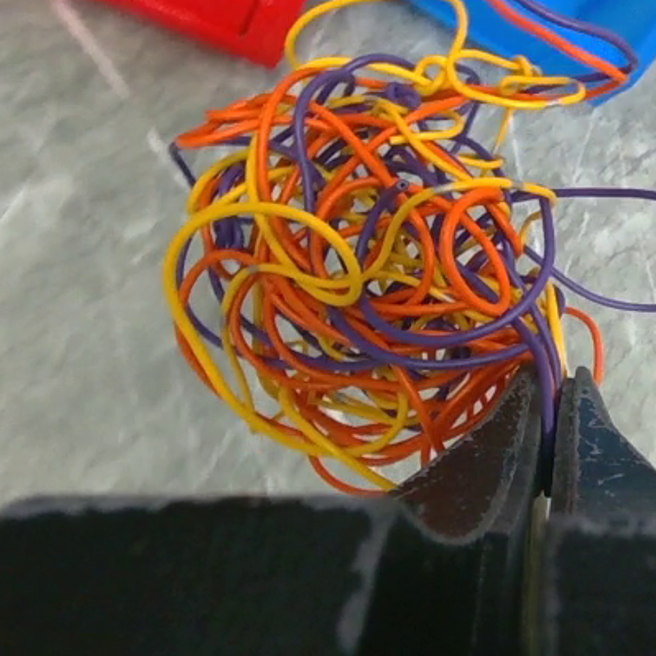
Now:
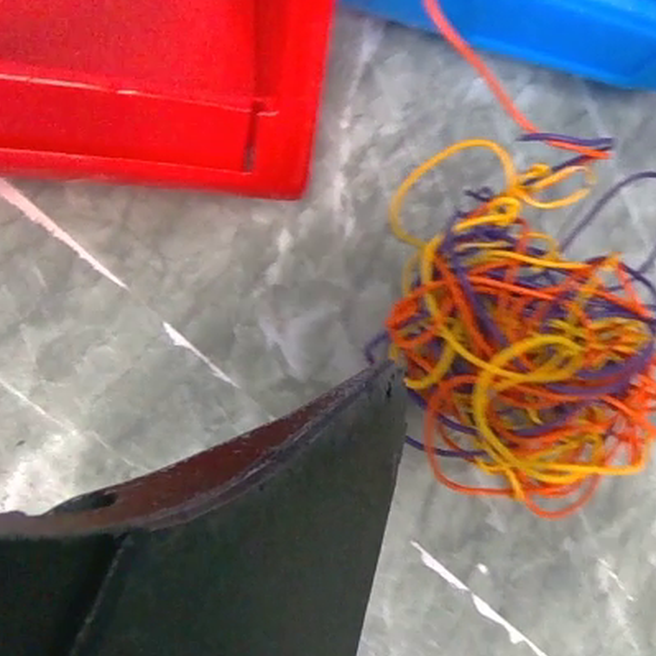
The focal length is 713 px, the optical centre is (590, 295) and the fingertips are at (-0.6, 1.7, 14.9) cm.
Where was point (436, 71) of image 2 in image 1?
[393, 25]
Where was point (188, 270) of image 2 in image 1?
[175, 101]
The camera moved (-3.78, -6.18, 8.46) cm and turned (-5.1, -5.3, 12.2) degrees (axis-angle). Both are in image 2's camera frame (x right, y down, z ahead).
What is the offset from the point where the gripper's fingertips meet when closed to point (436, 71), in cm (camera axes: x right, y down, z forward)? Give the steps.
In image 1: (393, 25)
Lens distortion: small
With the camera's turn undone = (393, 25) rotated by (5.1, 5.3, -12.2) degrees = (397, 0)
Shift in y = 0 - 71 = -71 px
Pixels from centre = 0 - 295 = -295 px
Depth = (focal length · move down - pixels from centre · move ahead) / shift = (713 · (-6.18) - (-295) · 8.46) / (-71) = (-4406.34 - (-2495.7)) / (-71) = -1910.64 / (-71) = 26.9 cm
Right of the camera = (x - centre x) · depth / focal length = (436 - 590) · 26.9 / 713 = -5.8 cm
Down from the camera = (y - centre y) · depth / focal length = (71 - 295) · 26.9 / 713 = -8.5 cm
From the fingertips = (right, down, depth) - fingertips = (-5.8, -8.5, 26.9) - (-0.6, 1.7, 14.9) = (-5.2, -10.2, 12.0) cm
Is that point where the fingertips would close? no
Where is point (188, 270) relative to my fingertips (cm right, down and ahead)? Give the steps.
In image 1: (175, 101)
Lens distortion: small
With the camera's turn undone = (175, 101) rotated by (5.1, 5.3, -12.2) degrees = (214, 127)
Shift in y = 127 - 270 = -143 px
Pixels from centre = 127 - 295 = -168 px
Depth = (focal length · move down - pixels from centre · move ahead) / shift = (713 · (-6.18) - (-168) · 8.46) / (-143) = (-4406.34 - (-1421.28)) / (-143) = -2985.06 / (-143) = 20.9 cm
Right of the camera = (x - centre x) · depth / focal length = (188 - 590) · 20.9 / 713 = -11.8 cm
Down from the camera = (y - centre y) · depth / focal length = (270 - 295) · 20.9 / 713 = -0.7 cm
From the fingertips = (right, down, depth) - fingertips = (-11.8, -0.7, 20.9) - (-0.6, 1.7, 14.9) = (-11.2, -2.4, 6.0) cm
Is that point where the fingertips would close? no
